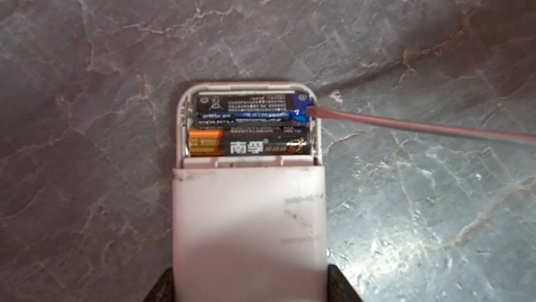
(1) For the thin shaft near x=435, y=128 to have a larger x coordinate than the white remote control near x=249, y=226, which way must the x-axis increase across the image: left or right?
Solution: right
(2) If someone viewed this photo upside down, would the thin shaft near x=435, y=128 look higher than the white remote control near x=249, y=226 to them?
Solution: no
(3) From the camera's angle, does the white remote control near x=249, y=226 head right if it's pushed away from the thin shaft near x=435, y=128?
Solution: no
